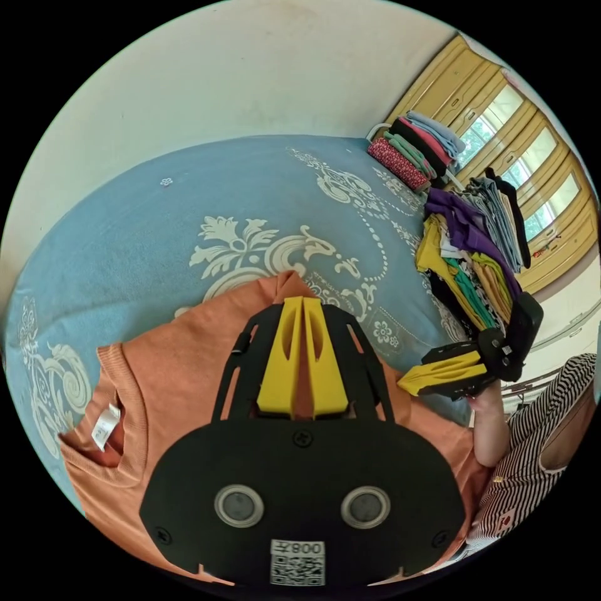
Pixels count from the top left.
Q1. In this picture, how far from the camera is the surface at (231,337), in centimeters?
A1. About 16.2cm.

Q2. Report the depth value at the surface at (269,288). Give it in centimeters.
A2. I'd estimate 18.8cm.

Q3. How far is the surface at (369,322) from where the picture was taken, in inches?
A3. The camera is 9.8in from the surface at (369,322).

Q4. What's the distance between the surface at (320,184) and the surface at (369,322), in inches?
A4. Around 12.9in, point to point.

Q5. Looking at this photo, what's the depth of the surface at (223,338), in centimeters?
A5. 15.8cm.

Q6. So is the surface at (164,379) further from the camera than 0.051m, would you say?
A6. yes

